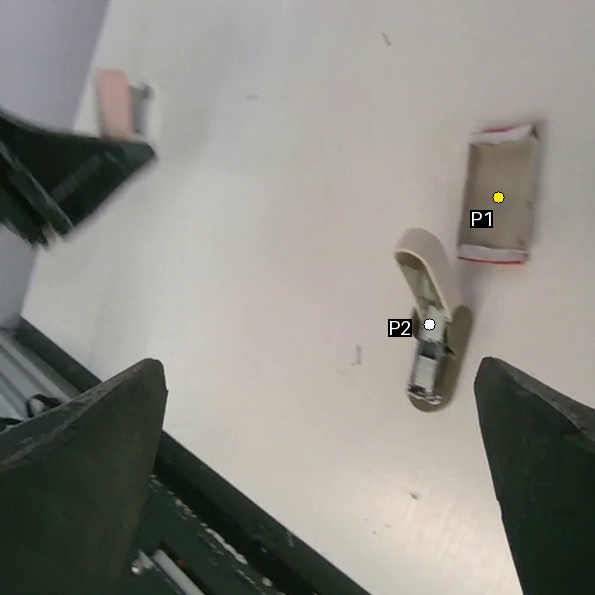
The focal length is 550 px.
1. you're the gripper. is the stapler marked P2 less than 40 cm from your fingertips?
yes
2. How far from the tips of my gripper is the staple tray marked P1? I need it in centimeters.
21.0
